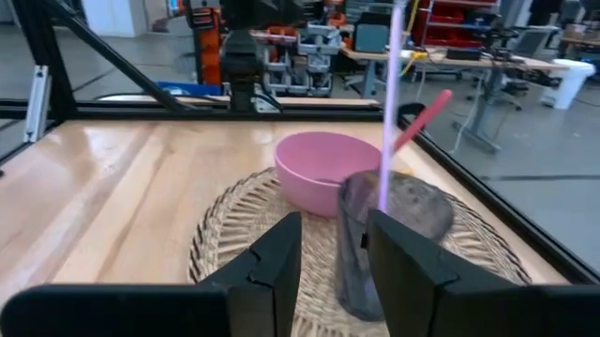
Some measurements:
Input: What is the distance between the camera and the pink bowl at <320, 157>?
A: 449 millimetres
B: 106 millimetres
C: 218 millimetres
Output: A
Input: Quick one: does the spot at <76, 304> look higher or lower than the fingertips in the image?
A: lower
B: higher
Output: A
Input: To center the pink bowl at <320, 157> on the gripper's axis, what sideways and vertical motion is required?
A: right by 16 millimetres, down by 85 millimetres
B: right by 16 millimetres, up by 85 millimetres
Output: A
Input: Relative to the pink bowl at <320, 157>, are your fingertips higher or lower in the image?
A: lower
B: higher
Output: A
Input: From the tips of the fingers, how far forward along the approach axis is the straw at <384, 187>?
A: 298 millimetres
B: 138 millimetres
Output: B
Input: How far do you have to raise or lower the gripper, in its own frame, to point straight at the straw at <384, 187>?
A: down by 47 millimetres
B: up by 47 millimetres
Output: A
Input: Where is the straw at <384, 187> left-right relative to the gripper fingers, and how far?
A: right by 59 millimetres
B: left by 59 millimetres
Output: A
